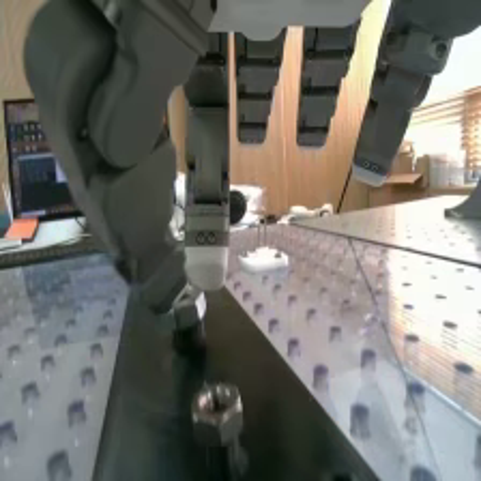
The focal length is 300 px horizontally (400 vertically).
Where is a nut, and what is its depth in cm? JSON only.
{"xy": [217, 417], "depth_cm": 7.3}
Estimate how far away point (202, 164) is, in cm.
16.7
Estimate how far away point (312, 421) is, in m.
0.091
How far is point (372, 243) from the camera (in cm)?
32.5
